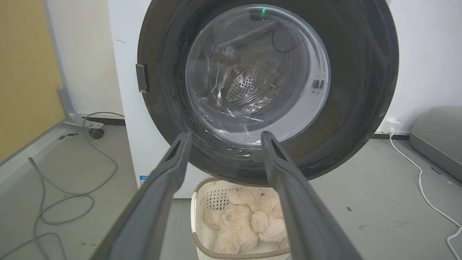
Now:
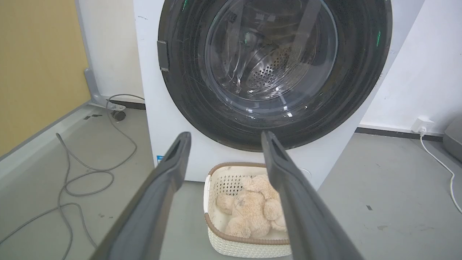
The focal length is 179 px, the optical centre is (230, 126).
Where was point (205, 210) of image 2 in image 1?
[193, 229]
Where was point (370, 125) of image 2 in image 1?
hidden
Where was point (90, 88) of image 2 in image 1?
[65, 106]
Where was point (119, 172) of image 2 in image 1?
[100, 195]
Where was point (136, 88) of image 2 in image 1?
[114, 105]
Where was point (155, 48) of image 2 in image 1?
[134, 71]
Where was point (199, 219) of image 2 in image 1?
[186, 241]
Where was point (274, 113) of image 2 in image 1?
[257, 126]
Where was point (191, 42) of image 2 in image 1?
[170, 64]
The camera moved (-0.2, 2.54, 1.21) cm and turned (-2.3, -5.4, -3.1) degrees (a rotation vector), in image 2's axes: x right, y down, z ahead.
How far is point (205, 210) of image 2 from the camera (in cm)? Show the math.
Match in image 1: (193, 229)
Lens distortion: small
With the camera's turn undone = (193, 229) rotated by (2.3, 5.4, 3.1) degrees = (206, 217)
Shift in y = 217 - 210 = 7 px, too small to triangulate
Depth ≈ 43.8 cm
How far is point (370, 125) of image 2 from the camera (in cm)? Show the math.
Match in image 1: hidden, so can't triangulate
Depth ≈ 113.4 cm
